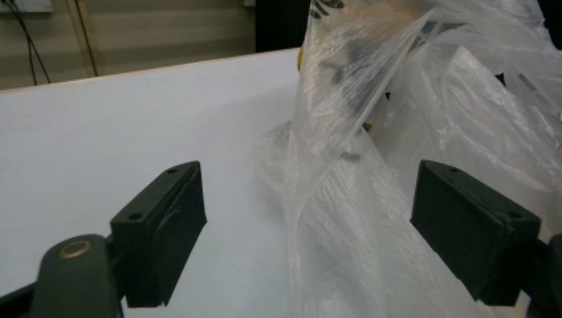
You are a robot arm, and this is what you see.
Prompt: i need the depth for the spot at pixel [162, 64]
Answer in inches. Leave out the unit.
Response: 66.9

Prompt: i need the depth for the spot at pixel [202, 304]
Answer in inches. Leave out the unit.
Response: 6.9

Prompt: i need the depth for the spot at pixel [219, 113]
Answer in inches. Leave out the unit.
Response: 14.5

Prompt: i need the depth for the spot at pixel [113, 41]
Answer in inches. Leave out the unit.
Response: 56.5

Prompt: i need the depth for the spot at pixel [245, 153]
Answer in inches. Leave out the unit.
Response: 12.1

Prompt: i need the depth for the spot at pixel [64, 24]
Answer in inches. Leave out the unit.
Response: 48.9

